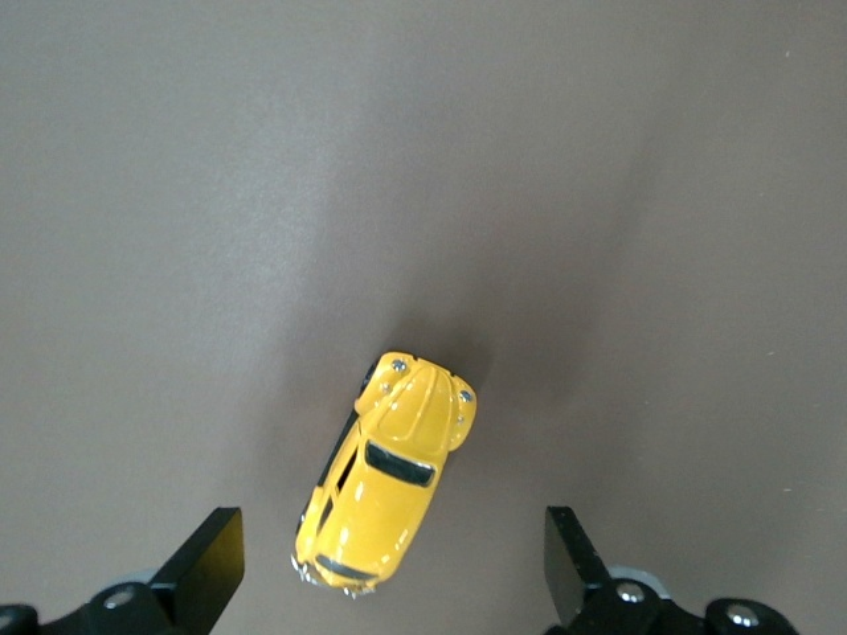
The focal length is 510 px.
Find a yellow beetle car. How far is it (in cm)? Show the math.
Pixel: (413, 413)
Edge pixels: (332, 587), (434, 366)
Size in the image = √((434 - 332)² + (587 - 366)²) = 243 px
True size ≈ 10.4 cm
Distance from the camera = focal length × true size / size in the image = 510 × 10.4 / 243 = 21.8 cm
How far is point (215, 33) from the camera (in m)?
0.20
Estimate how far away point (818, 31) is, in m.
0.22
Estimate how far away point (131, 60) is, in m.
0.20
